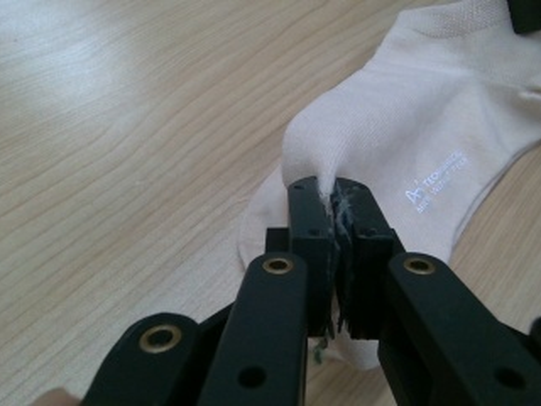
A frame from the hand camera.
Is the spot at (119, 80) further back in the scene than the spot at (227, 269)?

yes

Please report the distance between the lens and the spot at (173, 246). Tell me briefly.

About 5.6 inches from the camera.

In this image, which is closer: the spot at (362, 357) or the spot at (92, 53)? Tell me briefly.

The spot at (362, 357).

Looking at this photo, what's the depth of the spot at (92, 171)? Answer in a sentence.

Its depth is about 6.3 inches.

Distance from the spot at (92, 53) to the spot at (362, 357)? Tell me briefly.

Around 7.8 inches, point to point.

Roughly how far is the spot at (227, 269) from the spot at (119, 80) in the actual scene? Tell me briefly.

Close to 4.6 inches.

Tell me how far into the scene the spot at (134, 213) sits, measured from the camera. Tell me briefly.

Roughly 5.9 inches.

